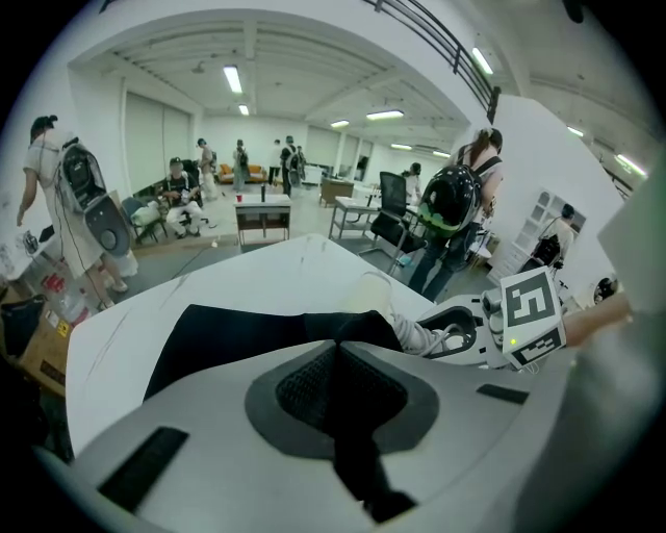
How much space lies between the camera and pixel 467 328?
0.179 metres

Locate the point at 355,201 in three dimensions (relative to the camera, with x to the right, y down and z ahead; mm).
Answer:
(285, -882, 2143)

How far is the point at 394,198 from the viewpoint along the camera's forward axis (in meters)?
1.485

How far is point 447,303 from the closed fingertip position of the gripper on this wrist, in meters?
0.197

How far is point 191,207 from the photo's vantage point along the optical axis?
1.802m

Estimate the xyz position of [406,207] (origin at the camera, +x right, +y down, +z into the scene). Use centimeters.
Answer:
(80.1, -63.0, 163.7)

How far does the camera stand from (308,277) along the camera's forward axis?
0.338 m

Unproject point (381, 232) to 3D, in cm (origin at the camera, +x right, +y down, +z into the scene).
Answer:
(44.7, -29.9, 148.0)

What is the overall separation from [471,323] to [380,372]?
0.630ft

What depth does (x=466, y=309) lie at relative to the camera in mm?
180

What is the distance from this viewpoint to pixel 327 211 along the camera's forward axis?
381.5cm

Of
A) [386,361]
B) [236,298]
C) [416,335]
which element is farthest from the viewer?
[236,298]

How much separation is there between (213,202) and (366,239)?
3.777 meters

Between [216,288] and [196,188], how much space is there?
279.8 centimetres

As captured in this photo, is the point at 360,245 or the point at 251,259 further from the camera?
the point at 360,245

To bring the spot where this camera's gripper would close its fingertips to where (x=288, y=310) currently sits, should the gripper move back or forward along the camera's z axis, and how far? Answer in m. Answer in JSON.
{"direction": "forward", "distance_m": 0.150}

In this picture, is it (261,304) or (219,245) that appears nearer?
(261,304)

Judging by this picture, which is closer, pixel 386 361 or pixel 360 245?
pixel 386 361

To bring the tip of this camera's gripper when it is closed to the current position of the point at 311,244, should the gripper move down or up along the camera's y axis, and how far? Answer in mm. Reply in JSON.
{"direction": "up", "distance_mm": 110}

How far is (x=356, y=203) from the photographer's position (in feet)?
6.778

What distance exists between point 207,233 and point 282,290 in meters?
2.738

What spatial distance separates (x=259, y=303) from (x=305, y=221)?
3.004 meters

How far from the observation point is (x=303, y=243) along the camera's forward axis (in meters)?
0.447

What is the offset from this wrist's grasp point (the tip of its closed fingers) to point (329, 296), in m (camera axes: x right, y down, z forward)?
(-0.020, 0.011, 0.197)

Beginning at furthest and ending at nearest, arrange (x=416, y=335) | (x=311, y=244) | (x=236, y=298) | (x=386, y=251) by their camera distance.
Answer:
(x=386, y=251), (x=311, y=244), (x=236, y=298), (x=416, y=335)

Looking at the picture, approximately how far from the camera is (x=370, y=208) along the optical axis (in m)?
2.006

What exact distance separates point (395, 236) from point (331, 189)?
313.9 centimetres
